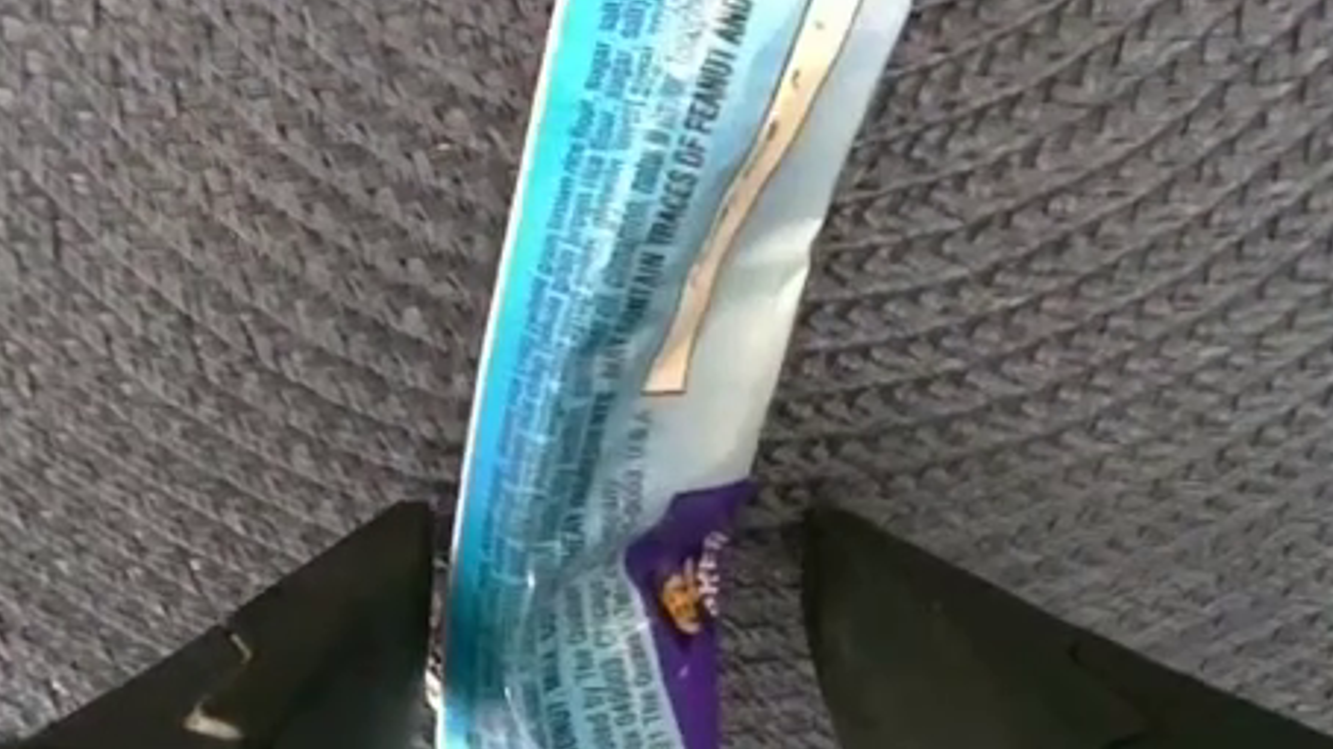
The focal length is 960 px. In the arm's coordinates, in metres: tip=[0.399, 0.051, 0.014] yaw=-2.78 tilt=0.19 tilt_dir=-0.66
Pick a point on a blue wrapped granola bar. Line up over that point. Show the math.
Blue wrapped granola bar: at (656, 342)
Where the gripper would land: (618, 545)
Offset right in the image ≈ 0.004 m
Offset up in the image ≈ 0.025 m
Image right, in the arm's axes = (cos(yaw), sin(yaw)) = (cos(-2.78), sin(-2.78)) = (-0.935, -0.354)
Image up, in the arm's axes = (-sin(yaw), cos(yaw)) = (0.354, -0.935)
Move = offset right · image right + offset up · image up = 0.004 · (-0.935, -0.354) + 0.025 · (0.354, -0.935) = (0.005, -0.025) m
Target = tip + move = (0.399, 0.051) + (0.005, -0.025) = (0.404, 0.026) m
Length of the move = √(0.005² + (-0.025)²) = 0.025 m
Lined up before moving (within 0.02 m)? 0.025 ≥ 0.02, so no
